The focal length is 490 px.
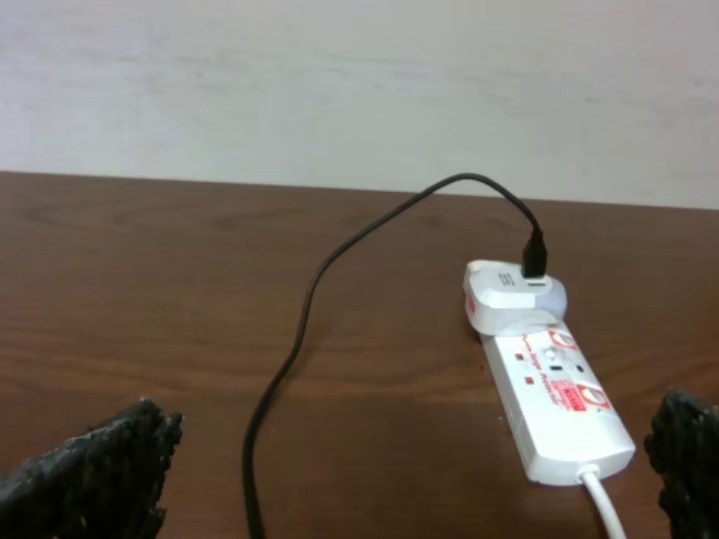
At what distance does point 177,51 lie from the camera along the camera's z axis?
53.9cm

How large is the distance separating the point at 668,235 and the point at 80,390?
60.5 centimetres

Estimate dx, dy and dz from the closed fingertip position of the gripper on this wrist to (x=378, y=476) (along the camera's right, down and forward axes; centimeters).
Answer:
(0.4, 8.4, 18.2)

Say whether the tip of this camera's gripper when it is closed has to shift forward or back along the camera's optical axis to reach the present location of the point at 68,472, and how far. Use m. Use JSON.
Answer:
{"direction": "back", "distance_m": 0.021}

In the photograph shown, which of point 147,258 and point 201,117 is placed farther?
point 201,117

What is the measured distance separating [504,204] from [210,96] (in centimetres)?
37.2

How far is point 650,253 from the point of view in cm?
51.0

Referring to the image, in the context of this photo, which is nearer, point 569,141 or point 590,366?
point 590,366

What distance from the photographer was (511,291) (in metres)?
0.340

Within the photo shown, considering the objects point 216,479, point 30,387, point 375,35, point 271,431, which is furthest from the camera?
point 375,35

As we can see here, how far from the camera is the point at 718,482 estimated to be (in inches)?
2.89

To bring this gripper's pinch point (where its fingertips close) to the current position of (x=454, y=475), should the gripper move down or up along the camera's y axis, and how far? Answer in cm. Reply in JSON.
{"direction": "down", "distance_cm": 8.4}

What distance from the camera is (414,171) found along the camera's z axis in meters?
0.602

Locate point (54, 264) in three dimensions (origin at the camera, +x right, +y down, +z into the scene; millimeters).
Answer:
(-271, -5, 453)

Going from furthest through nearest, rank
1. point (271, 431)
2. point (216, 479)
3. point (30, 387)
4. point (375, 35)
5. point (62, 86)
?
point (62, 86)
point (375, 35)
point (30, 387)
point (271, 431)
point (216, 479)

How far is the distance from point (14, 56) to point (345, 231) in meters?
0.402

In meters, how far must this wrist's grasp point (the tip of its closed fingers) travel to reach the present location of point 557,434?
0.218

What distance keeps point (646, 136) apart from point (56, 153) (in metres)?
0.714

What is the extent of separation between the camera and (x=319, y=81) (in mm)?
550

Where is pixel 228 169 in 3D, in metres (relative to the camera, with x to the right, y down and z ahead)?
(-0.159, -0.122, 0.608)

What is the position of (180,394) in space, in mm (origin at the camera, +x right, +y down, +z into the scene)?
(-116, 82, 327)

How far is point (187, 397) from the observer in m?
0.324

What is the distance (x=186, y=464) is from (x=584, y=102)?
547 millimetres

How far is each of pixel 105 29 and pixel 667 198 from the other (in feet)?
2.292

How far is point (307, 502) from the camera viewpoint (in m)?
0.263

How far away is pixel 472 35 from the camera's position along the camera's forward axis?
1.702 feet

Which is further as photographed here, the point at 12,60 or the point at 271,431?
the point at 12,60
